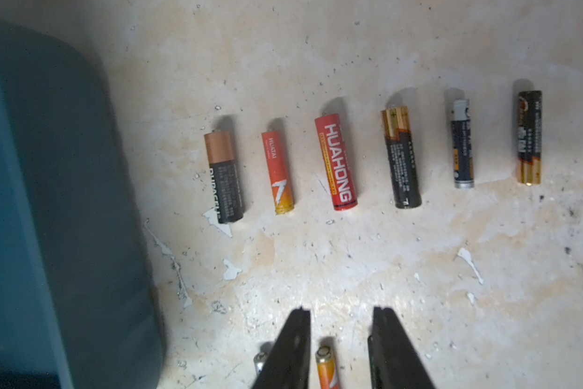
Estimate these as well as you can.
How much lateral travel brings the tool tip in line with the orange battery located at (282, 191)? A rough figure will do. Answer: Something like 1 inch to the left.
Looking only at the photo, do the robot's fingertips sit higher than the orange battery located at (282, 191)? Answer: No.
